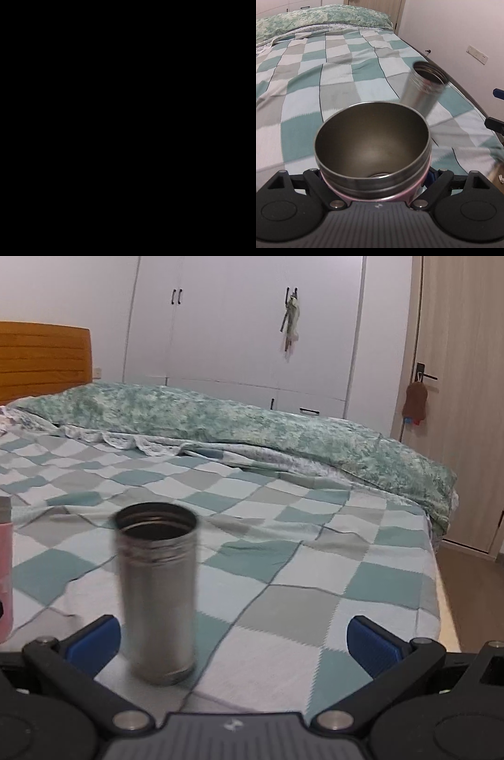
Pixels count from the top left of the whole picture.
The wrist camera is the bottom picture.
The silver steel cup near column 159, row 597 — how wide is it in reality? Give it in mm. 56 millimeters or so.
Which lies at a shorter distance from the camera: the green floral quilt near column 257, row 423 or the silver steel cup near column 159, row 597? That's the silver steel cup.
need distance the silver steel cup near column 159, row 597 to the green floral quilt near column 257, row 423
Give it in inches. About 34.8 inches apart.
